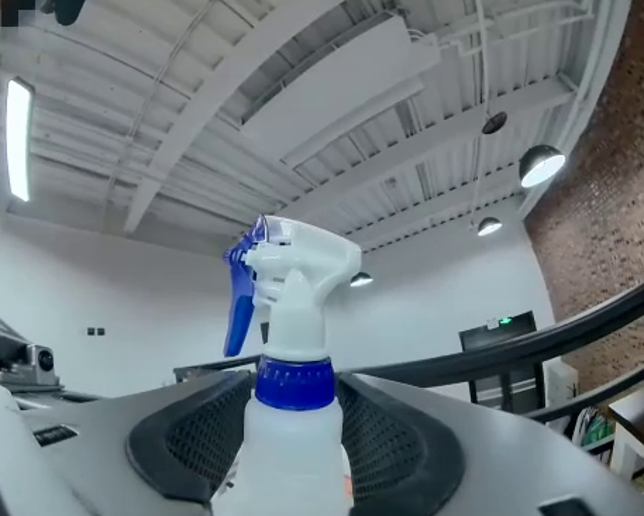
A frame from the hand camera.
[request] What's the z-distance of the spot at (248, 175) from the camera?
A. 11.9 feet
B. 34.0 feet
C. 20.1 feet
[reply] A. 11.9 feet
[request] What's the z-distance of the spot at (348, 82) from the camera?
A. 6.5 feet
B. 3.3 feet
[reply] A. 6.5 feet
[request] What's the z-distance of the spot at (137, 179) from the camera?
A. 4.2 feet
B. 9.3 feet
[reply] B. 9.3 feet
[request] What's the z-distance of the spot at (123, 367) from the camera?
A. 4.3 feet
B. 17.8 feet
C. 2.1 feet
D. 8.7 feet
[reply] D. 8.7 feet
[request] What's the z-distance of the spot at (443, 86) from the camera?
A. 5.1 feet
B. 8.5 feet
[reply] B. 8.5 feet
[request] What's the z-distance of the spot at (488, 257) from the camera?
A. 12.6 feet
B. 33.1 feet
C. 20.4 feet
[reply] C. 20.4 feet
